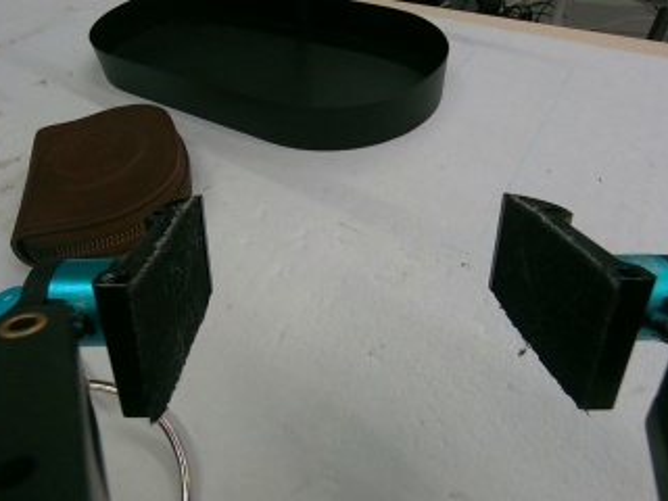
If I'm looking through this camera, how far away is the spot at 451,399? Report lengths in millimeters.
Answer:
168
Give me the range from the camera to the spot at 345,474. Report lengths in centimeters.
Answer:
15
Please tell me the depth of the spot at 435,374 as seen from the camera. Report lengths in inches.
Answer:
7
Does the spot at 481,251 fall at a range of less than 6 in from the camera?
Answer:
No.
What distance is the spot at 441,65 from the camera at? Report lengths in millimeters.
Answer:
280
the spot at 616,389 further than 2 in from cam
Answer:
Yes.
